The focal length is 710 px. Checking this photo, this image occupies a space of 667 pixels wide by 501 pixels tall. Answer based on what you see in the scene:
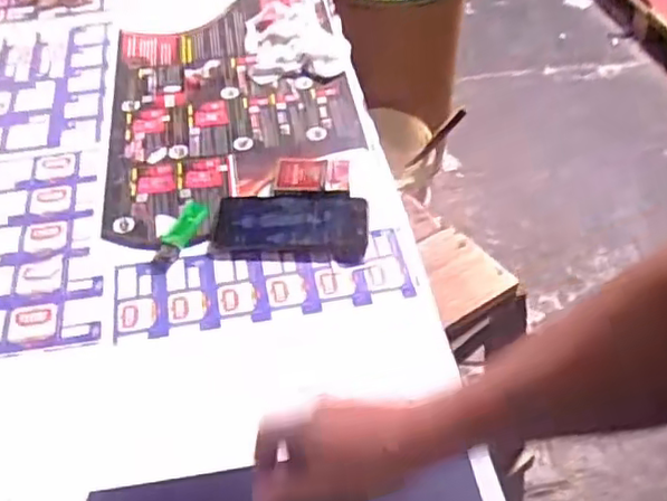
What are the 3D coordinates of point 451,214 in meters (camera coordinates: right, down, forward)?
(0.304, -0.095, 1.858)

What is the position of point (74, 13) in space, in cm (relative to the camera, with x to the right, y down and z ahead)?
(-40.0, -36.4, 106.4)

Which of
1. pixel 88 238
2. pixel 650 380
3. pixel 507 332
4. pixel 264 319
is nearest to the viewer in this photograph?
pixel 650 380

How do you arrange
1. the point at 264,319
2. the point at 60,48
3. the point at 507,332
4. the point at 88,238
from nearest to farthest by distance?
1. the point at 264,319
2. the point at 88,238
3. the point at 507,332
4. the point at 60,48

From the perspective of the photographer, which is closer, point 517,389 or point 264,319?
point 517,389

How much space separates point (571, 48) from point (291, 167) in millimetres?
1841

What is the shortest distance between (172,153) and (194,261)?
18.3 centimetres

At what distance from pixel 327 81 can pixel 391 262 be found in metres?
0.323

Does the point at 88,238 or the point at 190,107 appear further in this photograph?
the point at 190,107

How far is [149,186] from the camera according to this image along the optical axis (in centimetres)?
80.3

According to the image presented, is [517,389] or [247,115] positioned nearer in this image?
[517,389]

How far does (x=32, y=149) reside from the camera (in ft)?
2.797

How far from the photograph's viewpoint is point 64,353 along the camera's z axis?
25.68 inches

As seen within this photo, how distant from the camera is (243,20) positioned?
101.5cm

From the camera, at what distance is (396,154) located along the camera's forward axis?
66.99 inches

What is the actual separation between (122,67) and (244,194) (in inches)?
12.01

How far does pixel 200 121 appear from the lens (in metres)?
0.882

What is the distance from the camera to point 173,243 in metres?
0.729

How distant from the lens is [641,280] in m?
0.441

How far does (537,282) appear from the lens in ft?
5.551

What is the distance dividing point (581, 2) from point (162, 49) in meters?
1.943

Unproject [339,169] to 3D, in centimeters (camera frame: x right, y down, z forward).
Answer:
(0.5, -9.0, 78.3)

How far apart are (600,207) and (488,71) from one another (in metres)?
0.622
